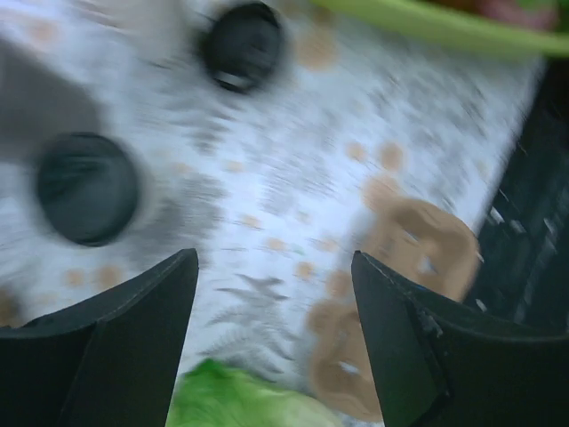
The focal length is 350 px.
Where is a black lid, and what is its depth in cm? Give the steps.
Position in the image: (87, 191)
Endpoints: (87, 133), (87, 245)
Size in pixels = 245 - 133 = 112 px
Real size ~ 8.3 cm
Distance from the camera = focal length * real size / size in pixels = 350 * 8.3 / 112 = 25.9 cm
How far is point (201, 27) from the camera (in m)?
0.38
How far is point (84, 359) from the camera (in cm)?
6.6
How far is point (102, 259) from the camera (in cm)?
37.6
